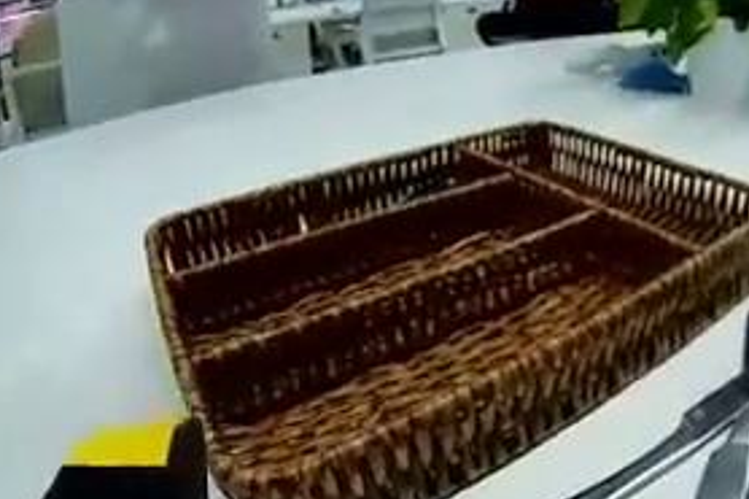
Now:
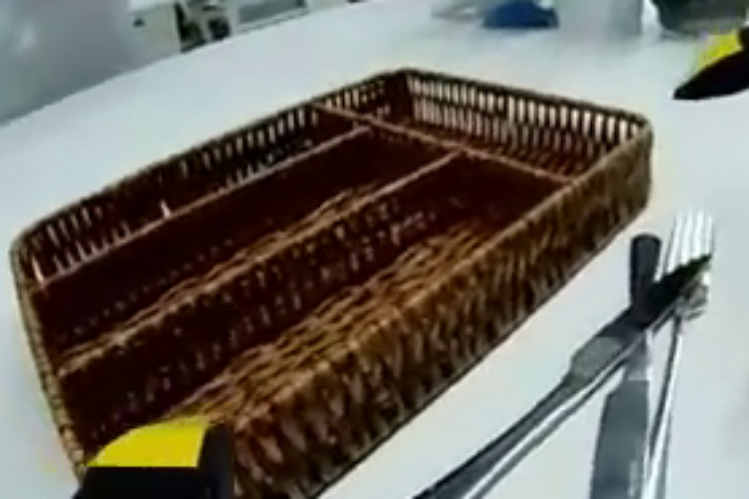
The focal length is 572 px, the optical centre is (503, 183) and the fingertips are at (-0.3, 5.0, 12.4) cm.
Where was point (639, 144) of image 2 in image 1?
out of view
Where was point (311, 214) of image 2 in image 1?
[448, 248]
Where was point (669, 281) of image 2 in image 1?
out of view
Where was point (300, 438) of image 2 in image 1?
[428, 452]
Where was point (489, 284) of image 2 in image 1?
[618, 337]
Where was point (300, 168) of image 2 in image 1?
[442, 205]
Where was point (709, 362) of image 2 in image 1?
out of view
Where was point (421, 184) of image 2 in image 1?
[560, 236]
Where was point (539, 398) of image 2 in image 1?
[650, 446]
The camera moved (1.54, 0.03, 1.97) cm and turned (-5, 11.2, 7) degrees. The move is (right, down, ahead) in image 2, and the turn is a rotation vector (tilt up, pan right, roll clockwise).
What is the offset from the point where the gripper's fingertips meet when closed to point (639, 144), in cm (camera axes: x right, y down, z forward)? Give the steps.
Same point in image 1: out of view, so can't triangulate
Depth ≈ 32.8 cm
Right of the camera ≈ 8.0 cm
Down from the camera ≈ -2.3 cm
Offset = (right, down, depth) - fingertips = (8.0, -2.3, 32.8) - (-0.3, 5.0, 12.4) = (8.3, -7.3, 20.4) cm
Would the fingertips close on that exact spot? no
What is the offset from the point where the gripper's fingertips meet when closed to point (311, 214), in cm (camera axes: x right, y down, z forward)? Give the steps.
Same point in image 1: (448, 248)
Lens distortion: too large to triangulate
Depth ≈ 35.5 cm
Right of the camera ≈ -12.5 cm
Down from the camera ≈ 2.0 cm
Offset = (right, down, depth) - fingertips = (-12.5, 2.0, 35.5) - (-0.3, 5.0, 12.4) = (-12.2, -3.0, 23.1) cm
Would the fingertips close on that exact spot? no
